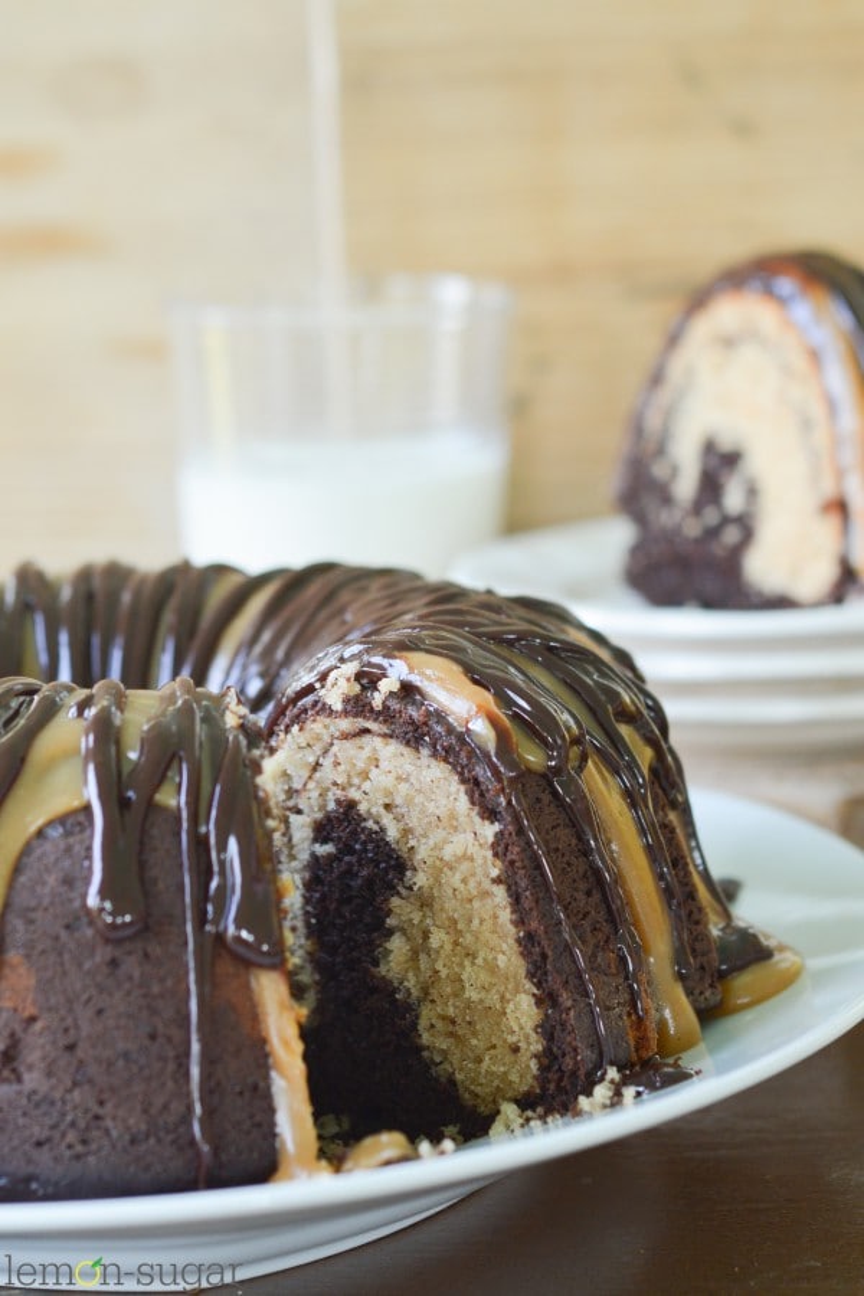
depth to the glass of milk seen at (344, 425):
61.8 centimeters.
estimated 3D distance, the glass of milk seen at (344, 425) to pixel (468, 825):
26.1 centimeters.
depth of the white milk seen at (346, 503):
59.3 centimeters.
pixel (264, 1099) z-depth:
35.4 centimeters.
